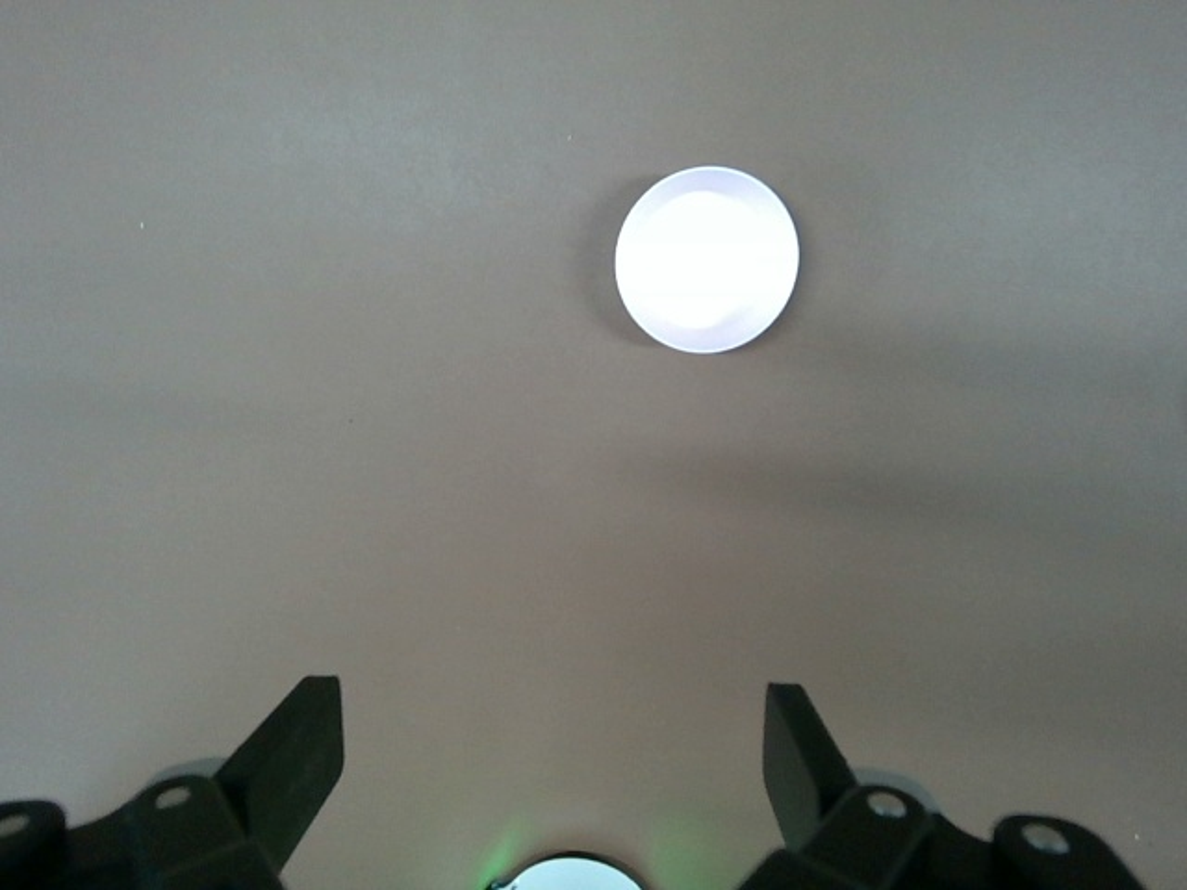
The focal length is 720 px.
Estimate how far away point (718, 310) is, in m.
0.509
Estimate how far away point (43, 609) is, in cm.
62.9
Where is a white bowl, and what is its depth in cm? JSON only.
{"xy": [707, 258], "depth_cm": 49.4}
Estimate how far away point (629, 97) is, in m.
0.488
